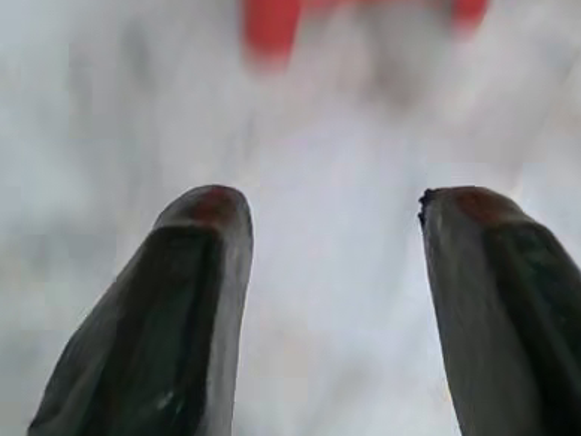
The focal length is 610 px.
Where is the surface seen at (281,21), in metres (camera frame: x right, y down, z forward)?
(-0.011, -0.242, 0.737)

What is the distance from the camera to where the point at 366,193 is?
0.756 m

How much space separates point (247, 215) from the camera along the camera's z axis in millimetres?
92

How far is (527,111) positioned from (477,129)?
0.075 metres

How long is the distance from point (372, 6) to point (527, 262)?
82.2 cm

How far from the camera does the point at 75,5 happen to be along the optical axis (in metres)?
0.827

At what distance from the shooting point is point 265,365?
67.9 cm

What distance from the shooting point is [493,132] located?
779mm

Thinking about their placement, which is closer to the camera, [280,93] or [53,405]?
[53,405]

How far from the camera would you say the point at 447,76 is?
79.9 centimetres

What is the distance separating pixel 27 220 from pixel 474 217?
758mm

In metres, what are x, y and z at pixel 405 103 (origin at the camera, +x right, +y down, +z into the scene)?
(0.152, -0.151, 0.790)

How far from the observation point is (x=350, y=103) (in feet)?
2.593

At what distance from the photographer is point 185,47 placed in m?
0.812

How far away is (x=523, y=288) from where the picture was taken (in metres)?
0.064

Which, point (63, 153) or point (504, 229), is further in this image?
point (63, 153)

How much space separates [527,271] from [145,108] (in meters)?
0.769

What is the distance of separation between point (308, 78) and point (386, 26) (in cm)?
13.4

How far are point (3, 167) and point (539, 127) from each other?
2.280 ft

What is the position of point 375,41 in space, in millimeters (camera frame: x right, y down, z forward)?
(116, -242, 814)

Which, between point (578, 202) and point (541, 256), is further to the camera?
point (578, 202)
